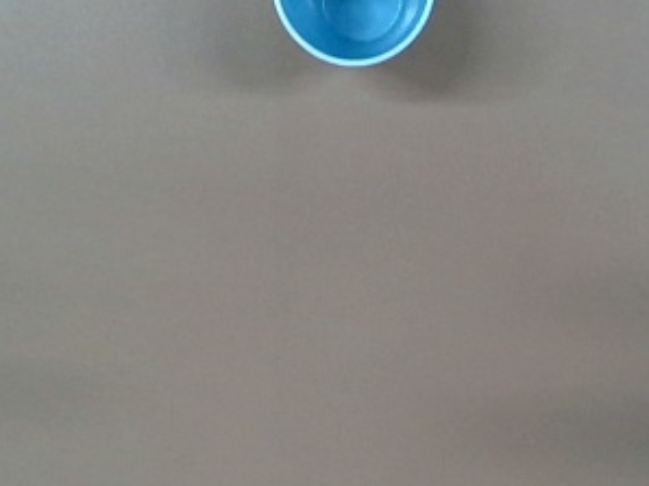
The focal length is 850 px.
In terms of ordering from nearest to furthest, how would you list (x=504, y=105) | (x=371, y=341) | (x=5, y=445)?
(x=504, y=105) → (x=371, y=341) → (x=5, y=445)

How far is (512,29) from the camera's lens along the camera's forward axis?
503mm

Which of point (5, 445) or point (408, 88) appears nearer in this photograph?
point (408, 88)

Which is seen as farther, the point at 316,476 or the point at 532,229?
the point at 316,476

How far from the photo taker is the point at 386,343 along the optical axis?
0.548 m

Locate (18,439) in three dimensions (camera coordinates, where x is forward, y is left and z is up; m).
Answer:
(0.584, 0.211, -0.136)

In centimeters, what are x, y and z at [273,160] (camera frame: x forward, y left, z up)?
(53.0, 3.1, 5.1)

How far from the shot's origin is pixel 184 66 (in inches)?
20.61

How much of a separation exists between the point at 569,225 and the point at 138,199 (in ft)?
0.892

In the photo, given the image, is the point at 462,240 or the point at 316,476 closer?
the point at 462,240

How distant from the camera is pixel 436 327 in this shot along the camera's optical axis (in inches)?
21.37

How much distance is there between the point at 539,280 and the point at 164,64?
0.268 meters

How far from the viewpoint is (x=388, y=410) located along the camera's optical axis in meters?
0.557

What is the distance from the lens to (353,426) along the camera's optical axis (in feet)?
1.842

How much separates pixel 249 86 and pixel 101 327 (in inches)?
7.35

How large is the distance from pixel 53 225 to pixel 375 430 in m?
0.249

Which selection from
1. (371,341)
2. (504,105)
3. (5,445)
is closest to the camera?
(504,105)

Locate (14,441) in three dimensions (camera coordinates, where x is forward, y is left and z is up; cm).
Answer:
(58.4, 21.4, -13.8)

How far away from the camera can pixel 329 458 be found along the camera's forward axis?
0.568 meters

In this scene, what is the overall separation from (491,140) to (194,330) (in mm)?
226

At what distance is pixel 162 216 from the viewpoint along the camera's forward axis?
1.783 feet

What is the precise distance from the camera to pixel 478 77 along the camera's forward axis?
51.0 cm

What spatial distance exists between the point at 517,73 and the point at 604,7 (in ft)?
0.203
